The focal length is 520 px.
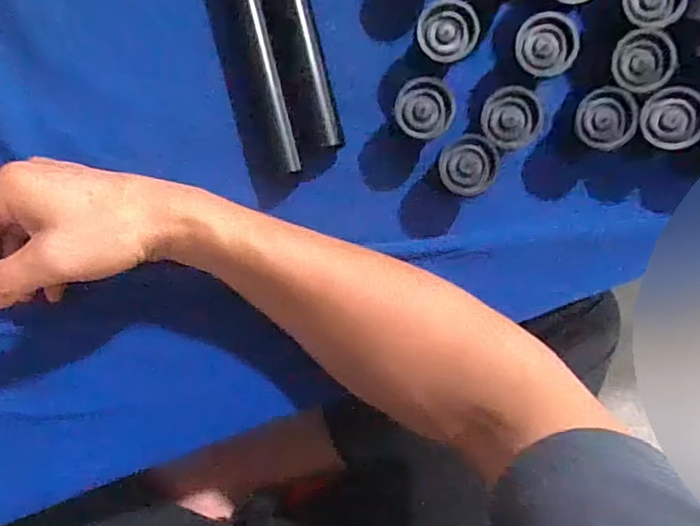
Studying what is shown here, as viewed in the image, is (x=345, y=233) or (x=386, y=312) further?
(x=345, y=233)

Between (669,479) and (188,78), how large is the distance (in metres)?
0.344

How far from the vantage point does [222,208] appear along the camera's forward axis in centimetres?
28.7

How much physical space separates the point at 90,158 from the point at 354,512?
36.0 cm

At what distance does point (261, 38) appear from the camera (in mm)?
336

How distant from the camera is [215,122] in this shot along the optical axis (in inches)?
13.84

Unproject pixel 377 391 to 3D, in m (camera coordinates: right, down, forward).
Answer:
(0.015, 0.078, 0.317)

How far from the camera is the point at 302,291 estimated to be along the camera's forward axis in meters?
0.294

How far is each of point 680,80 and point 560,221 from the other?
0.312 ft

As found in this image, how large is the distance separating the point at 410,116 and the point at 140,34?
0.188 metres

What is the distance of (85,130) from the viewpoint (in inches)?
13.43

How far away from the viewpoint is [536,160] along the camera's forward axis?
37.1cm

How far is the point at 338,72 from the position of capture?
36.6 cm

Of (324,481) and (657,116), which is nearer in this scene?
(657,116)

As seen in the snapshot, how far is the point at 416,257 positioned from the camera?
1.190 feet

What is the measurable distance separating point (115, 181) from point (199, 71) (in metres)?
0.114

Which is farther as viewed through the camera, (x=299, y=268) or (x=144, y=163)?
(x=144, y=163)

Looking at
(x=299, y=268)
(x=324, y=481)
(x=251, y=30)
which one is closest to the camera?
(x=299, y=268)

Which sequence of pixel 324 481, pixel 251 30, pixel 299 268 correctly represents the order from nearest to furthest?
pixel 299 268 → pixel 251 30 → pixel 324 481

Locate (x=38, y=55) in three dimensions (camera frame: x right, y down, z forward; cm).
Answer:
(-21.0, -14.0, 33.5)

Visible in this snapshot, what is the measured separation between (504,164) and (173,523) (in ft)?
1.373

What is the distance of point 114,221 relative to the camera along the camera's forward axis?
0.265 metres

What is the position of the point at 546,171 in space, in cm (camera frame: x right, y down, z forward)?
(12.1, -5.6, 37.1)
